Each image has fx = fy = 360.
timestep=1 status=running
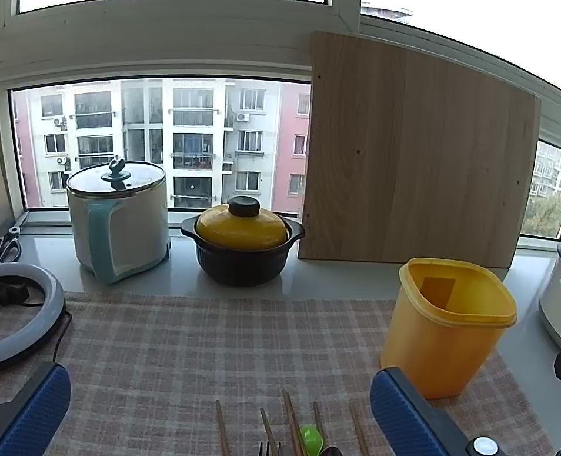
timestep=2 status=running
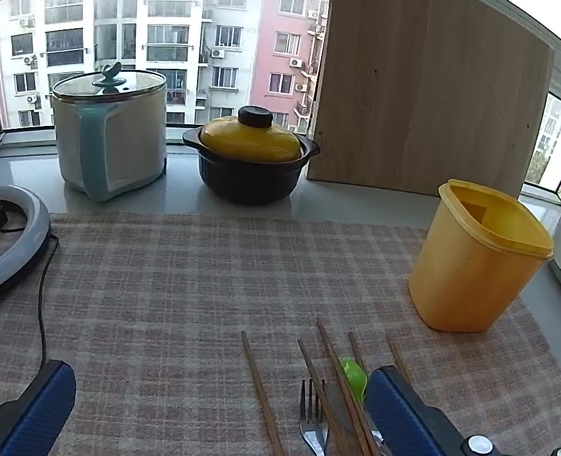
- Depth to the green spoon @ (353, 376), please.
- 30.3 centimetres
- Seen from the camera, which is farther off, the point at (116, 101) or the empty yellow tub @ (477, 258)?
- the point at (116, 101)
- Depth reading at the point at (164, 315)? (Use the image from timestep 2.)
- 32.6 centimetres
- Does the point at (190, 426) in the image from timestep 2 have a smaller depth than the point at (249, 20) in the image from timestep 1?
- yes
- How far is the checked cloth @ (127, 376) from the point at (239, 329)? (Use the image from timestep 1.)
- 16.4 centimetres
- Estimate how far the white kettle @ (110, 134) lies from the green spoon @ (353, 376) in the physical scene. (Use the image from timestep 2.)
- 38.5 centimetres
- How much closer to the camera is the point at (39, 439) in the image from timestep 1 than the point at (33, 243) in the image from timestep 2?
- 25.8 centimetres
